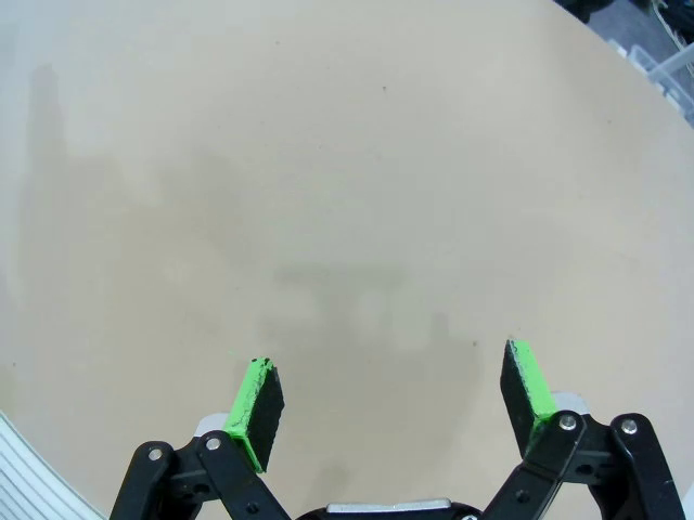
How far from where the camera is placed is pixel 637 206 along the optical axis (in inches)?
10.76

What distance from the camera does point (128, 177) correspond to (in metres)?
0.244

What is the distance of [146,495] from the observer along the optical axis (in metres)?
0.070

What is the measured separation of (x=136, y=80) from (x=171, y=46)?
40 millimetres

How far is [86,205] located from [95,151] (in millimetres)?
42

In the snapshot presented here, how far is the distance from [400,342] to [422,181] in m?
0.109

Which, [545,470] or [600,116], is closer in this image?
[545,470]

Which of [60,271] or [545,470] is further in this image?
[60,271]

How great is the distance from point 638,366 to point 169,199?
0.390 m

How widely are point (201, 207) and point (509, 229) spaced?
213 millimetres

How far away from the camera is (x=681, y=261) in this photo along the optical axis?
0.895ft

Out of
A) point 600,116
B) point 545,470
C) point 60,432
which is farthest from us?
point 600,116

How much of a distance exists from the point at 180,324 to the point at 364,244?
13.3 cm

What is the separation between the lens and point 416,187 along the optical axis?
0.846 feet

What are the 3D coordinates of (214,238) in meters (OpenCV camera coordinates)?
(-0.088, -0.019, 0.245)

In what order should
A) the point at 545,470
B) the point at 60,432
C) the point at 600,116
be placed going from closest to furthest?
the point at 545,470, the point at 60,432, the point at 600,116

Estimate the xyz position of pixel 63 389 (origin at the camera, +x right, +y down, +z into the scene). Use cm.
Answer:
(-21.5, 9.2, 22.9)

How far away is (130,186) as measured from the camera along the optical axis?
0.243m

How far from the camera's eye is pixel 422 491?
0.239 m

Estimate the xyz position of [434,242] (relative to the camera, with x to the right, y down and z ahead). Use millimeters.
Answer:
(57, -17, 255)

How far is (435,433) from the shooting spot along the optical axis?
0.244 metres

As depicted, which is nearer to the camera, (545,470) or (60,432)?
(545,470)

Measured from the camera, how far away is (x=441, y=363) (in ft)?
0.815
